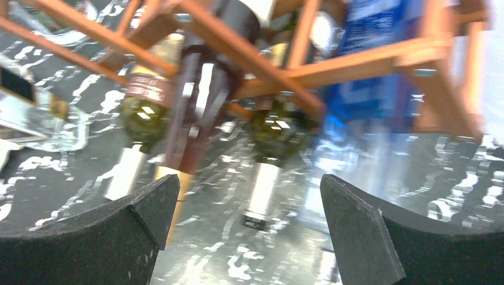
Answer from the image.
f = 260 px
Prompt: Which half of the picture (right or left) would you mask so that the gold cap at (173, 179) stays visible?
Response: right

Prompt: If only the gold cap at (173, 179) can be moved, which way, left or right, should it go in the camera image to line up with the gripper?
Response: right

